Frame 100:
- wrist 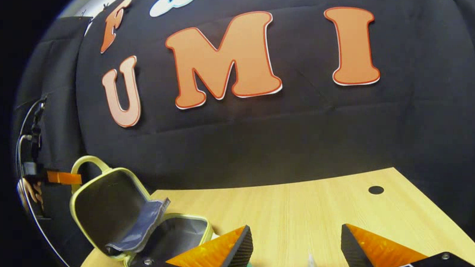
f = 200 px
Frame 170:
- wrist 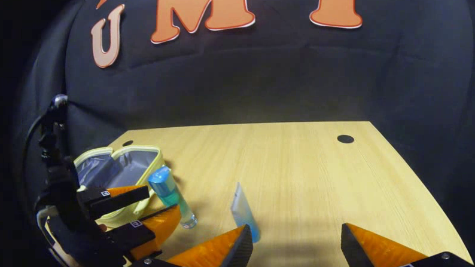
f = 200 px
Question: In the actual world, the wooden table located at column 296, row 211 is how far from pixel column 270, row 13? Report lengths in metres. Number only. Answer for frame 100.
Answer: 0.69

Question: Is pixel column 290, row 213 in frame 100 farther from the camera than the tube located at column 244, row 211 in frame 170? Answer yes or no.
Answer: yes

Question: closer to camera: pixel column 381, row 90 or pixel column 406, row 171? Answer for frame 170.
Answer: pixel column 406, row 171

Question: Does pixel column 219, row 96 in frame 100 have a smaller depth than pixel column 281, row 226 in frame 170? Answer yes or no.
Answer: no

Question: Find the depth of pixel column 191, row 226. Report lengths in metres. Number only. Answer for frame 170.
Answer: 0.32

